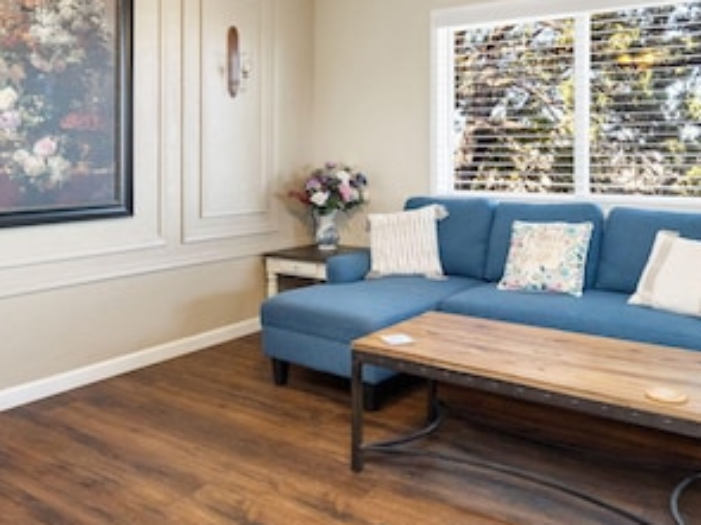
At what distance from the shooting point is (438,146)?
4.48 meters

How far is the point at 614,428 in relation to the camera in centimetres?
307

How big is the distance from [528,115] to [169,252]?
8.08 feet

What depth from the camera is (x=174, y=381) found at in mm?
3769

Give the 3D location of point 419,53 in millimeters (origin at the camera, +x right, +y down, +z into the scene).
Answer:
(496, -1507, 4475)

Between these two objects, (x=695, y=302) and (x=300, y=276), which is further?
(x=300, y=276)

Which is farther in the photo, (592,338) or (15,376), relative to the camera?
(15,376)

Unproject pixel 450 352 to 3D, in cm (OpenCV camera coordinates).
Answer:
(39, 33, 251)

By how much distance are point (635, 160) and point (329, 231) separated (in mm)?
2174

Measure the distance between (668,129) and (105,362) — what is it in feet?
11.5

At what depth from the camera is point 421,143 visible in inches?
179

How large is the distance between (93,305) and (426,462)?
209 cm

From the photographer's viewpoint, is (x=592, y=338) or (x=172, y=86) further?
(x=172, y=86)

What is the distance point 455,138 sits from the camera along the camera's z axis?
446 cm

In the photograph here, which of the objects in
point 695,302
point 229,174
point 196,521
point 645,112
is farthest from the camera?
point 229,174

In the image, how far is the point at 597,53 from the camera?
3.80 meters

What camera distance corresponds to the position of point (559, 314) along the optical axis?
3.08 meters

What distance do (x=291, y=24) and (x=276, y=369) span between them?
2.64 m

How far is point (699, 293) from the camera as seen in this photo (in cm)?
296

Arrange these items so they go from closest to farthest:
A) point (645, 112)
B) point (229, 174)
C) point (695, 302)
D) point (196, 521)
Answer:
point (196, 521) < point (695, 302) < point (645, 112) < point (229, 174)

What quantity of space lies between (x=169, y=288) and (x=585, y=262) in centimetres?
250

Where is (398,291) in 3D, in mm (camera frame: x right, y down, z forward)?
(271, 142, 3648)

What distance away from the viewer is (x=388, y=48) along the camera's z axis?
4.62 m
